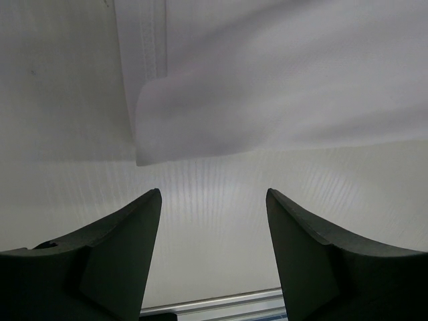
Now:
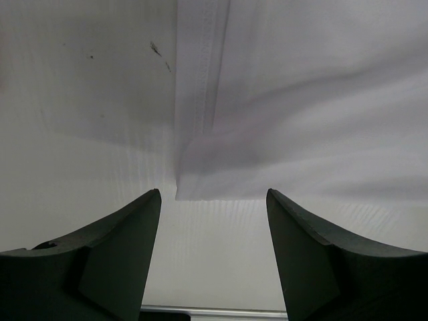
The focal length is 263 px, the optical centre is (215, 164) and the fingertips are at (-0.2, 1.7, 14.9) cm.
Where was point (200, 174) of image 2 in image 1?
[160, 127]
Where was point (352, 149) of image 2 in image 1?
[315, 84]
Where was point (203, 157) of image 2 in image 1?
[161, 107]
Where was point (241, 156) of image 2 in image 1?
[203, 102]
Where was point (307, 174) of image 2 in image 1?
[274, 117]
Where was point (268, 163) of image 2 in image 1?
[232, 107]
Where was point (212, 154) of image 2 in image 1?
[171, 102]
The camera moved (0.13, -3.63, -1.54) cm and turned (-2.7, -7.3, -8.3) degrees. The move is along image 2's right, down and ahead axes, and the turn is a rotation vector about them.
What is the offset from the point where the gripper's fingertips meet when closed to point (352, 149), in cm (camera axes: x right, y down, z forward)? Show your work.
Match in image 1: (315, 84)
Lens distortion: small
Without the rotation = (315, 84) rotated by (2.7, 7.3, 8.3) degrees = (370, 84)
Shift in y = 84 - 149 = -65 px
Pixels from centre = 84 - 164 = -80 px
Depth = (focal length * move down - pixels from centre * move ahead) / shift = (263 * (-3.63) - (-80) * (-1.54)) / (-65) = (-954.69 - 123.2) / (-65) = -1077.89 / (-65) = 16.6 cm
Right of the camera = (x - centre x) * depth / focal length = (352 - 215) * 16.6 / 263 = 8.6 cm
Down from the camera = (y - centre y) * depth / focal length = (149 - 164) * 16.6 / 263 = -0.9 cm
From the fingertips = (right, down, depth) - fingertips = (8.6, -0.9, 16.6) - (-0.2, 1.7, 14.9) = (8.8, -2.6, 1.7) cm
Would closing now pinch that exact spot? no
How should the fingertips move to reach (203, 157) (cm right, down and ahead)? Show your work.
Match in image 1: (161, 107)
Lens distortion: small
Without the rotation = (161, 107) rotated by (2.7, 7.3, 8.3) degrees = (204, 90)
Shift in y = 90 - 157 = -67 px
Pixels from centre = 90 - 164 = -74 px
Depth = (focal length * move down - pixels from centre * move ahead) / shift = (263 * (-3.63) - (-74) * (-1.54)) / (-67) = (-954.69 - 113.96) / (-67) = -1068.65 / (-67) = 16.0 cm
Right of the camera = (x - centre x) * depth / focal length = (203 - 215) * 16.0 / 263 = -0.7 cm
Down from the camera = (y - centre y) * depth / focal length = (157 - 164) * 16.0 / 263 = -0.4 cm
From the fingertips = (right, down, depth) - fingertips = (-0.7, -0.4, 16.0) - (-0.2, 1.7, 14.9) = (-0.5, -2.1, 1.1) cm
Would closing now pinch that exact spot? no
